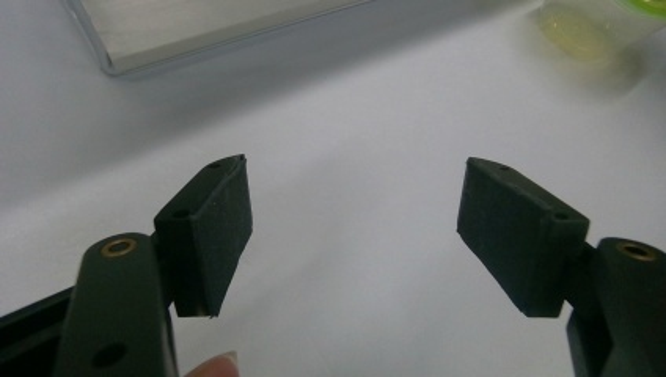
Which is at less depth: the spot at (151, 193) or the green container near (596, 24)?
The spot at (151, 193).

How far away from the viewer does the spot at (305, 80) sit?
~21.1 centimeters.

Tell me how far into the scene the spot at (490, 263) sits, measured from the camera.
~9.3 centimeters.

